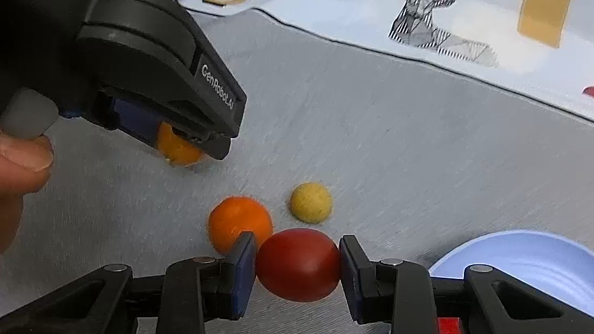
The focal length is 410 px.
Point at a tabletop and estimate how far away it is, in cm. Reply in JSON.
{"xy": [410, 138], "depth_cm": 31.2}
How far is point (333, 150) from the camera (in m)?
0.300
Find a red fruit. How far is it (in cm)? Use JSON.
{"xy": [299, 264], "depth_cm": 12.6}
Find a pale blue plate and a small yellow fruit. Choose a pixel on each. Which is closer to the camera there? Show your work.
Pale blue plate: at (572, 272), depth ≈ 21.5 cm
Small yellow fruit: at (311, 202), depth ≈ 24.9 cm
Depths: 21.5 < 24.9
Closer: pale blue plate
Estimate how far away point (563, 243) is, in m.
0.219
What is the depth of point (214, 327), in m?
0.205
